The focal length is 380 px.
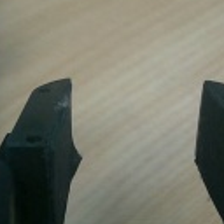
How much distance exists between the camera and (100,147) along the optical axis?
165mm

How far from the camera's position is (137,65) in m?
0.19

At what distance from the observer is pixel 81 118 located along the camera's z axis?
0.570 feet

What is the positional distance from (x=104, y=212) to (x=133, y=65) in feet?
0.25

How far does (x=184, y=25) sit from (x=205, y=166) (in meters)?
0.12

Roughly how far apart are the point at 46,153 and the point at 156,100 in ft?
0.36

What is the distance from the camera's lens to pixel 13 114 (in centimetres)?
17.6

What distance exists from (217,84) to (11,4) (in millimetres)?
161

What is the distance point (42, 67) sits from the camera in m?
0.19

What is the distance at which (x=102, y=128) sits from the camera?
0.17 meters

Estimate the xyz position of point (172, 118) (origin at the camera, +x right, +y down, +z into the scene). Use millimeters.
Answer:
(27, 3, 173)

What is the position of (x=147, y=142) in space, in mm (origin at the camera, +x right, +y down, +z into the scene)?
(15, 13, 166)

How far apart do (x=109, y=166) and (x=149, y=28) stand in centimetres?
8.5

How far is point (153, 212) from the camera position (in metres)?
0.15

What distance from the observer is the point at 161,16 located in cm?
21.1

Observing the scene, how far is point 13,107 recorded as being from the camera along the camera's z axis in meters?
0.18

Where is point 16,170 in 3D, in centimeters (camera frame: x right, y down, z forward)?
(-1.9, 1.1, 7.4)
